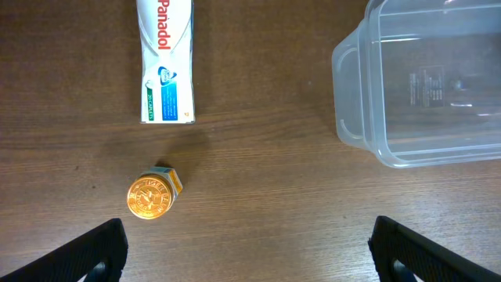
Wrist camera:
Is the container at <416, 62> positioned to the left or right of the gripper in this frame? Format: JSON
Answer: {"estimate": "right"}
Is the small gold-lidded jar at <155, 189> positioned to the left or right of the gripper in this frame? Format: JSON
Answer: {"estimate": "left"}
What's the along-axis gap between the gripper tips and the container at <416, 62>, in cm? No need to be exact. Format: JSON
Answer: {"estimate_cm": 23}
